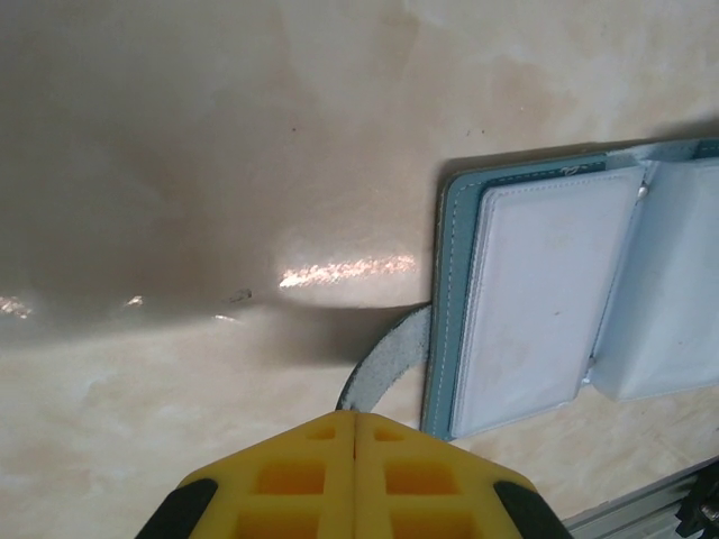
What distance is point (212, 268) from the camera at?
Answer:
10.5 centimetres
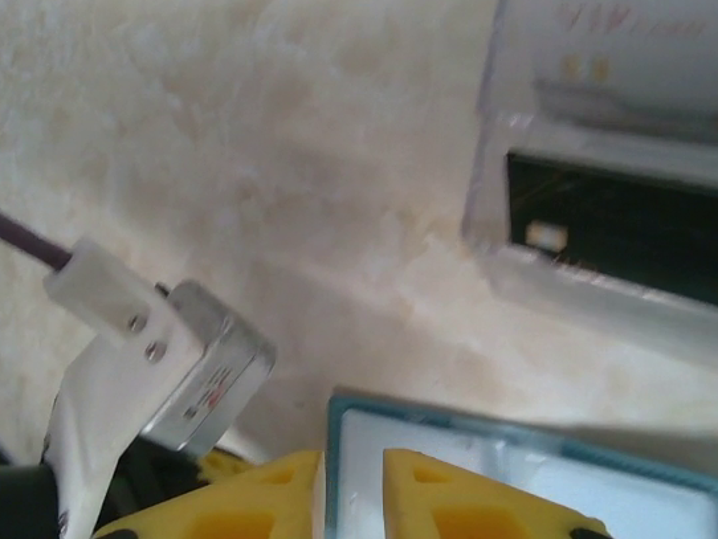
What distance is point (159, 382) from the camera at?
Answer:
14.1 centimetres
